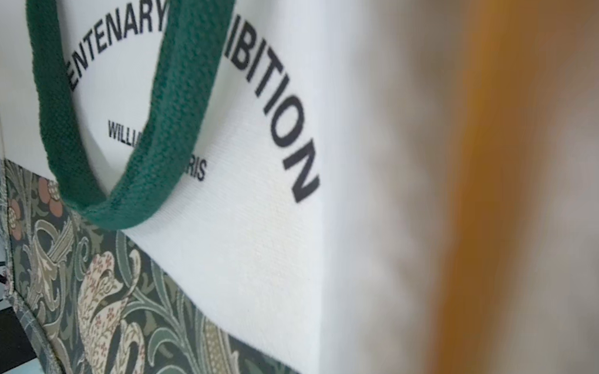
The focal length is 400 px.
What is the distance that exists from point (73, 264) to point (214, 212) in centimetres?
16.1

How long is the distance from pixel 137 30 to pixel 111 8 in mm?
22

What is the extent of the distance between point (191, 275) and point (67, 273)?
0.14 meters

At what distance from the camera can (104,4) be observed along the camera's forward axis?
0.18 m

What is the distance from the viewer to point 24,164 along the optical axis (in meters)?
0.30

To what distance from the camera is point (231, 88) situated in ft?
0.42

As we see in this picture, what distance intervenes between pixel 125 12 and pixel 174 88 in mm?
74

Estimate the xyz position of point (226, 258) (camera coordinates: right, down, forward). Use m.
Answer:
(-0.027, 0.026, 0.151)

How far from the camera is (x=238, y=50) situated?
122 millimetres

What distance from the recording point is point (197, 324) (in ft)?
0.58

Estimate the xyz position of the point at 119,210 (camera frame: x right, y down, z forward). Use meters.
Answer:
(-0.073, 0.009, 0.166)

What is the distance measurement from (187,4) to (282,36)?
25mm

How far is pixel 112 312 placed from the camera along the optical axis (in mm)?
229

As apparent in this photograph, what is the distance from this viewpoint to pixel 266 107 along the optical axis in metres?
0.12

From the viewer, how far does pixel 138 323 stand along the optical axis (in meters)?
0.21

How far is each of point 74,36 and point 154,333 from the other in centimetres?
14.3

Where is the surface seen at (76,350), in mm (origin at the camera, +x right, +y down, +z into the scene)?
(-145, 101, 265)

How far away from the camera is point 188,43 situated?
0.11 metres
